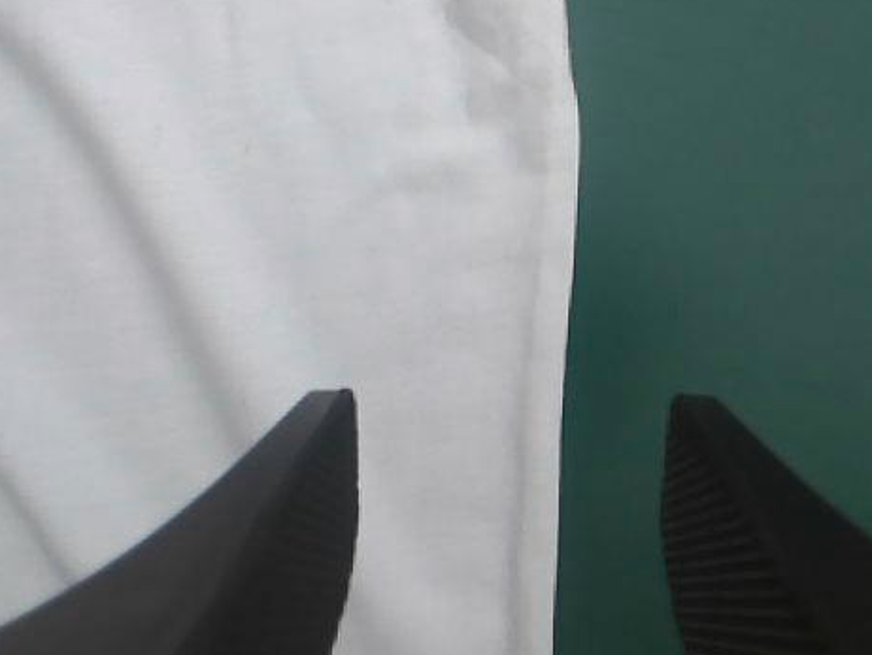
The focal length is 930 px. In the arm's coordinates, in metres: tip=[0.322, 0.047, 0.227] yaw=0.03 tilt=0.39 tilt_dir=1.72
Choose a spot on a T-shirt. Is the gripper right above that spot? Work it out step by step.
T-shirt: at (221, 146)
Spot straight below the gripper: (526, 345)
Offset right in the picture ≈ -0.085 m
Offset up in the picture ≈ 0.053 m
Picture right, in the arm's axes = (cos(yaw), sin(yaw)) = (cos(0.03), sin(0.03)) = (1.000, 0.030)
Picture up, in the arm's axes = (-sin(yaw), cos(yaw)) = (-0.030, 1.000)
Move = offset right · picture right + offset up · picture up = -0.085 · (1.000, 0.030) + 0.053 · (-0.030, 1.000) = (-0.087, 0.050) m
New position = tip + move = (0.322, 0.047) + (-0.087, 0.050) = (0.235, 0.097) m
Distance to move = √((-0.087)² + 0.050²) = 0.100 m
Lined up (within 0.02 m)? 0.100 ≥ 0.02, so no
